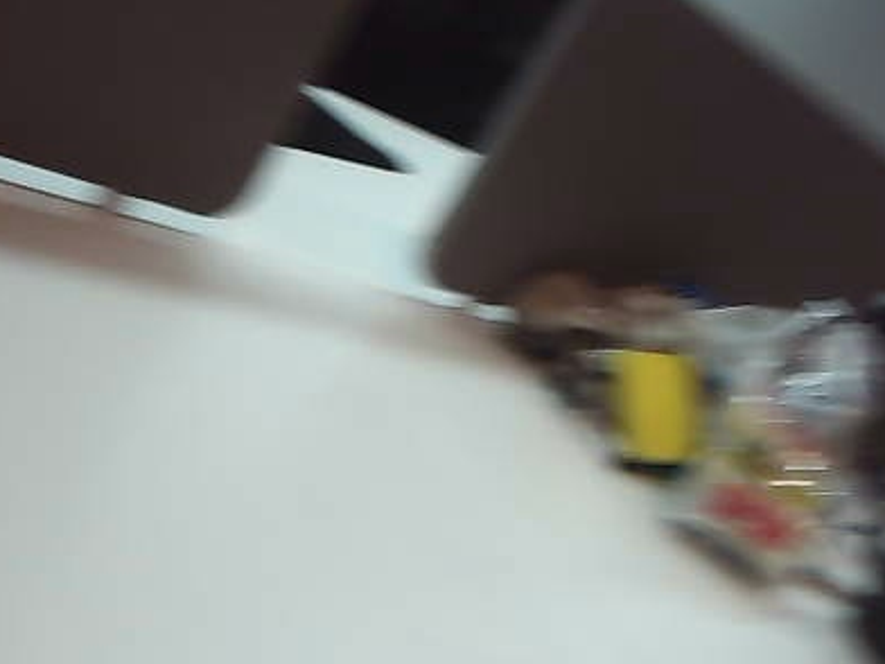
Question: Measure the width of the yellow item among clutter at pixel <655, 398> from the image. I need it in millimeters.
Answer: I'd say 84 mm.

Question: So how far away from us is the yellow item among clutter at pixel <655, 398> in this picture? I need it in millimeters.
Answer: Somewhere near 934 mm.

